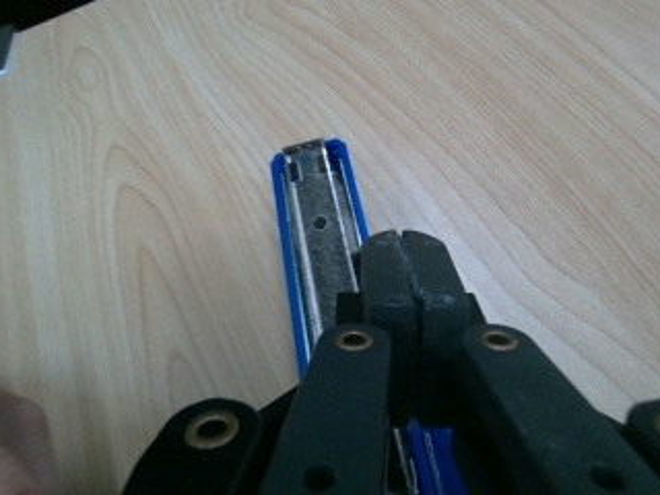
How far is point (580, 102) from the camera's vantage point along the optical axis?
17.9 centimetres

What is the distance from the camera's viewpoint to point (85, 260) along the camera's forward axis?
19.0 centimetres

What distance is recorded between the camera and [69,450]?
15.0 cm

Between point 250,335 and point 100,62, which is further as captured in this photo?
point 100,62

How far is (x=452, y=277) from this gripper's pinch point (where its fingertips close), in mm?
29

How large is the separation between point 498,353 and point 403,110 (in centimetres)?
15.2

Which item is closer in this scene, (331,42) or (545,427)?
(545,427)

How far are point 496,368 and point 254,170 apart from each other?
0.502 feet

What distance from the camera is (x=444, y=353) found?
76mm

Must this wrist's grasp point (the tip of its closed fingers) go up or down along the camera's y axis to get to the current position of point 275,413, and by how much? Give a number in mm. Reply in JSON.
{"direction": "down", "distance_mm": 17}

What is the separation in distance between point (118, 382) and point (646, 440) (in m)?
0.16

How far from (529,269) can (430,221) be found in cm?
3.9

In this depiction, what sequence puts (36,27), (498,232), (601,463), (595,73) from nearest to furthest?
(601,463)
(498,232)
(595,73)
(36,27)

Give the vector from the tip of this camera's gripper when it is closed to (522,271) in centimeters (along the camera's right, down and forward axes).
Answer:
(4.8, 0.2, 3.6)

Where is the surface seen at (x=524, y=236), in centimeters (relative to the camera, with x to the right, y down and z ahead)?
(6.9, -0.4, 15.3)

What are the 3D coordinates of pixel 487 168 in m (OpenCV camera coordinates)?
(0.062, -0.031, 0.172)

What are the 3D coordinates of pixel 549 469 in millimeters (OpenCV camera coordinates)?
(23, 23, 45)

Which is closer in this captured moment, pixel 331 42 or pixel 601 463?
pixel 601 463

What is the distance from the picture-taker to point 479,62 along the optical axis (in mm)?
202

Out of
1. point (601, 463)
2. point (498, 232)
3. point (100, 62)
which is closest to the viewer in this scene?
point (601, 463)

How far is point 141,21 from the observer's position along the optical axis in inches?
10.94

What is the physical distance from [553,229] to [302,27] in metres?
0.17

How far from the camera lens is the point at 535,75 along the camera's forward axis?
191 mm

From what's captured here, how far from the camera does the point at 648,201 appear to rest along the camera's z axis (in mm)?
150

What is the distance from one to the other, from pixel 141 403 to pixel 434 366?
11.5 centimetres

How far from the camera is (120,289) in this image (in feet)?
0.59

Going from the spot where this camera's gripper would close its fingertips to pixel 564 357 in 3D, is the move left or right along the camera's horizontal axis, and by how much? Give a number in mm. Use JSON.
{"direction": "right", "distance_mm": 54}
